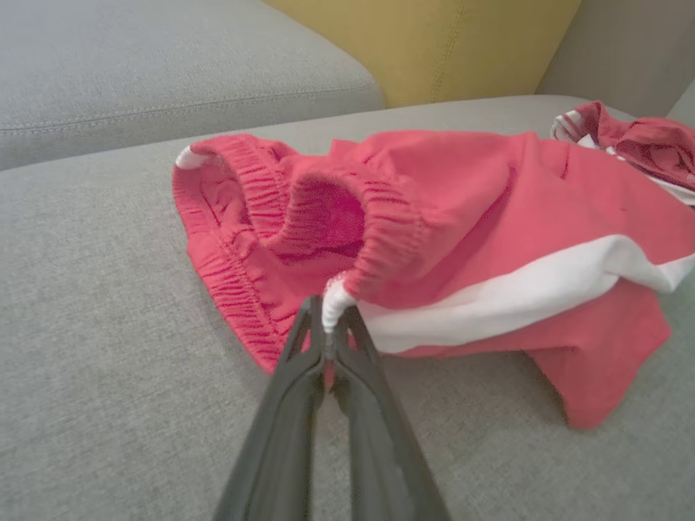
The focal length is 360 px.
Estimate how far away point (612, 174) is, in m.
0.194
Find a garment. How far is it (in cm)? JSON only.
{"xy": [485, 209], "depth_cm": 13.9}
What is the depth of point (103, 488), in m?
0.107
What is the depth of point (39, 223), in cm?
18.6
